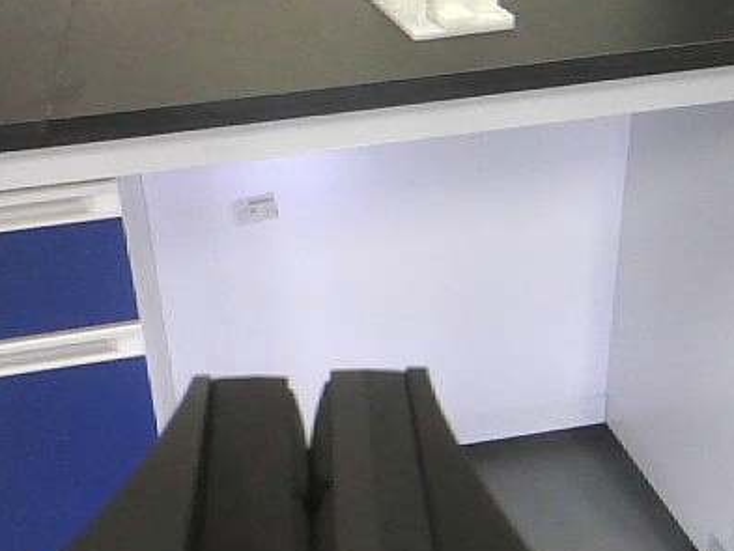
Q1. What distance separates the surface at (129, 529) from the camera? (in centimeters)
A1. It's about 8.5 centimeters away.

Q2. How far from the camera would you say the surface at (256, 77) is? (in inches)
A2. The camera is 30.9 inches from the surface at (256, 77).

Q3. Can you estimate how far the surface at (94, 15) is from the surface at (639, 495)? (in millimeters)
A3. ~1012 millimeters

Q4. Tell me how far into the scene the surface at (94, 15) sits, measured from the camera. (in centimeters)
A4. Maybe 98.5 centimeters.

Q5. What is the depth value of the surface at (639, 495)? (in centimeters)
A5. The camera is 140.3 centimeters from the surface at (639, 495).

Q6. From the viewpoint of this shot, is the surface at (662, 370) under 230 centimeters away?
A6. yes

